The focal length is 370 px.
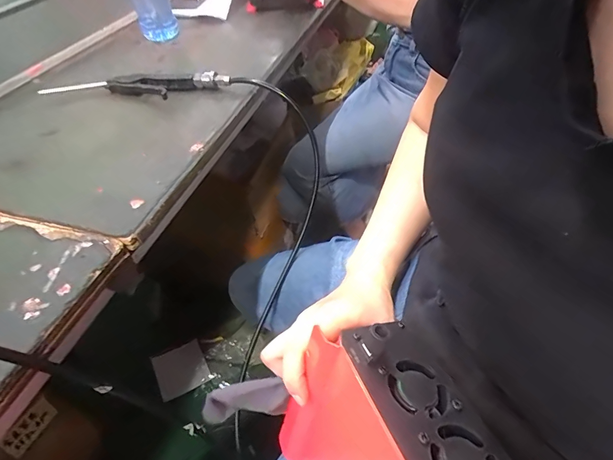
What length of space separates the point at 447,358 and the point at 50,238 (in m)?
0.363

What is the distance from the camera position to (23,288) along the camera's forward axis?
0.997 ft

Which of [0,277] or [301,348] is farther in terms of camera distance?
[0,277]

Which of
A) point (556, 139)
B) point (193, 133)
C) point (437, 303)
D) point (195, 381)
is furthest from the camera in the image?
point (195, 381)

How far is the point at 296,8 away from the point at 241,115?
1.280 feet

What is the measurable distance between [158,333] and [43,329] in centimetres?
73.8

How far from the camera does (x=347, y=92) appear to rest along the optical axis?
5.110 ft

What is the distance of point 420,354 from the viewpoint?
0.897 feet

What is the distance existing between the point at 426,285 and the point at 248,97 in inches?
14.41

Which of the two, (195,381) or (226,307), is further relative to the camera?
(226,307)

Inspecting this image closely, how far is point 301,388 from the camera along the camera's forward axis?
0.859 ft

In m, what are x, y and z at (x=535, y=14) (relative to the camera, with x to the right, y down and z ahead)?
(0.111, -0.105, 0.179)

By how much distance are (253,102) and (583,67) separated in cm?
44.3

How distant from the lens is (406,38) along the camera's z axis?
77.1cm

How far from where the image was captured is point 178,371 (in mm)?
959

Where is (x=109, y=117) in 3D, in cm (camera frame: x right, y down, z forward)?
(-24.9, -14.2, 46.4)

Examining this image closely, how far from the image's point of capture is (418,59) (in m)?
0.747

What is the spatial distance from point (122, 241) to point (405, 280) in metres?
0.276

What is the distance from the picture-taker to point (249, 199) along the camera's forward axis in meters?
0.884

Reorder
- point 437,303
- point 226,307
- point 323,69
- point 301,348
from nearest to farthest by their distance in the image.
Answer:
point 301,348
point 437,303
point 226,307
point 323,69

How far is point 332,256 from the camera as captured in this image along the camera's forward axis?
20.53 inches

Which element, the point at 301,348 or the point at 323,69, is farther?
the point at 323,69

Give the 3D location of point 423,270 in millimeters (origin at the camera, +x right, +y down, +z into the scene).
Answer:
(110, 38, 345)
